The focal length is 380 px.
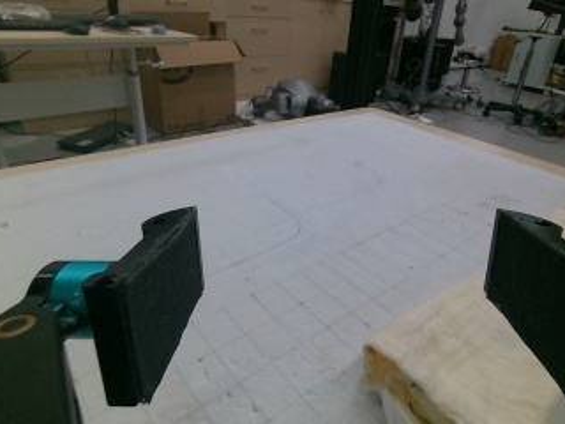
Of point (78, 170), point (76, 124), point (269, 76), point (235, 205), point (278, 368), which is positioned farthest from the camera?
point (269, 76)

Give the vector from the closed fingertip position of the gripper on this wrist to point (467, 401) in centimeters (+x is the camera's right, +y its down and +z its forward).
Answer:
(6.0, 7.4, 4.4)

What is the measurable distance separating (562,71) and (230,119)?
3287 mm

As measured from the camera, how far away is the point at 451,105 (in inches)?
136.14

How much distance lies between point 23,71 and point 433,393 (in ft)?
8.579

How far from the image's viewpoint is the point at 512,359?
178 mm

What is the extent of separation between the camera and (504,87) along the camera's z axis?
397.8 cm

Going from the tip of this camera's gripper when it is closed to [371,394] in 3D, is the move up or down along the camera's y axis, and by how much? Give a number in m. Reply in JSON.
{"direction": "down", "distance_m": 0.081}

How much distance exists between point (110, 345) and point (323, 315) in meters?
0.171

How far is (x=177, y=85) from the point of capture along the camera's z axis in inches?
88.81

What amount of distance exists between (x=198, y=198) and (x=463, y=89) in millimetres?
4074

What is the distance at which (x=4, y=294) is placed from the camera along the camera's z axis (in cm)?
23.2

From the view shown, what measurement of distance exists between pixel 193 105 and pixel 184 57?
0.947ft

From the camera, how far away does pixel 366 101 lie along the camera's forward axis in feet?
4.972

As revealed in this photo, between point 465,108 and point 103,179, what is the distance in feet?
12.148

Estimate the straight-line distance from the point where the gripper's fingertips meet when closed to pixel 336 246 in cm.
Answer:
17.8

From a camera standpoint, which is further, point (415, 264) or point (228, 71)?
point (228, 71)

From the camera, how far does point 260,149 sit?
45.7 cm

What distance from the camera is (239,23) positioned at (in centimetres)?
268.1

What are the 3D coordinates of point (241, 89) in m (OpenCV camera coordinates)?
(-0.308, -0.924, 2.894)

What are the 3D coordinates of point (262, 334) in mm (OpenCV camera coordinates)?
(-11, 67, 210)

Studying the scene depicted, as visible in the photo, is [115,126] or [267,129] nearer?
[267,129]

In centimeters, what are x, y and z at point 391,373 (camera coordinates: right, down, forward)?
(4.7, 7.0, 16.2)

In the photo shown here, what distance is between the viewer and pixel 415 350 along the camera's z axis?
0.168m

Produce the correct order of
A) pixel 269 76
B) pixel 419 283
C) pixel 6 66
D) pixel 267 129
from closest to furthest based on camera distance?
1. pixel 419 283
2. pixel 267 129
3. pixel 6 66
4. pixel 269 76

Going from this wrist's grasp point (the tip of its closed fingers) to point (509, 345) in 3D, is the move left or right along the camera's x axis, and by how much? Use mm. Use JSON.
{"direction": "right", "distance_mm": 98}
